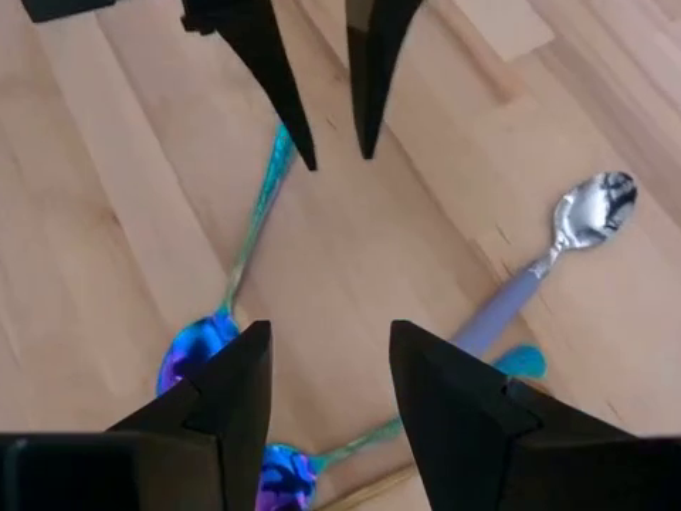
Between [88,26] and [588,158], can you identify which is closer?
[588,158]

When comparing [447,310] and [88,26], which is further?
[88,26]

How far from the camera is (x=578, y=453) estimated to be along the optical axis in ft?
0.17

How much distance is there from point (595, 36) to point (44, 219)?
388mm

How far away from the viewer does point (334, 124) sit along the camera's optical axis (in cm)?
30.7

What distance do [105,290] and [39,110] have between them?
14.6cm

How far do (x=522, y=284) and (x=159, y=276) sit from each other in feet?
0.70

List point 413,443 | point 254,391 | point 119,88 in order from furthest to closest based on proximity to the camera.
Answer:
point 119,88
point 413,443
point 254,391

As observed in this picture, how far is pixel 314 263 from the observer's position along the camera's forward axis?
11.06 inches

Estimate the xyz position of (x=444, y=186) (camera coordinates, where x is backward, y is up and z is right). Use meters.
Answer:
(-0.296, 0.043, 0.064)

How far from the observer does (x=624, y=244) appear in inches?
11.38

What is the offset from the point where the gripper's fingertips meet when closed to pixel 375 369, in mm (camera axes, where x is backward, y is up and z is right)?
(-156, -46, 20)

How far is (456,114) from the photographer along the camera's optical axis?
12.21 inches

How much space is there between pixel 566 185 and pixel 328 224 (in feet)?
0.49

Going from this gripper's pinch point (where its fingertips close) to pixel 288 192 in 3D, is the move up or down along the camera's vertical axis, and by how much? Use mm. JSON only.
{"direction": "up", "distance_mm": 59}

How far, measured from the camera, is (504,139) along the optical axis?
0.31 m

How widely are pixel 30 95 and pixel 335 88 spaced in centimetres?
21.8

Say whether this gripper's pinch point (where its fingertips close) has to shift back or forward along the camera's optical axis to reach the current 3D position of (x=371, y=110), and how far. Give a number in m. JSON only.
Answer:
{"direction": "forward", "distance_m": 0.076}

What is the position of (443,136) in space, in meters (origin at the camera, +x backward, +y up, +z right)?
(-0.306, 0.076, 0.065)

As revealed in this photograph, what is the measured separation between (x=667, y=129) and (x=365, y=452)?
0.894 feet

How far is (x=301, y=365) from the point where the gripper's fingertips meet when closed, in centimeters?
16.3

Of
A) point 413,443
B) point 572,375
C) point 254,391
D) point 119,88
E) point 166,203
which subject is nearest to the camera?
point 254,391

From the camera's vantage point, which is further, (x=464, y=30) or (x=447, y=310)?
(x=464, y=30)

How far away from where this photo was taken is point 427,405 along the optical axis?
8.7 cm

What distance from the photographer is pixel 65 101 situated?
1.012ft

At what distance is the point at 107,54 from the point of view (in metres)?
0.32

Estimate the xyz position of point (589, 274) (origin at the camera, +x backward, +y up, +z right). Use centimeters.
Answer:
(-28.3, -1.1, 14.4)
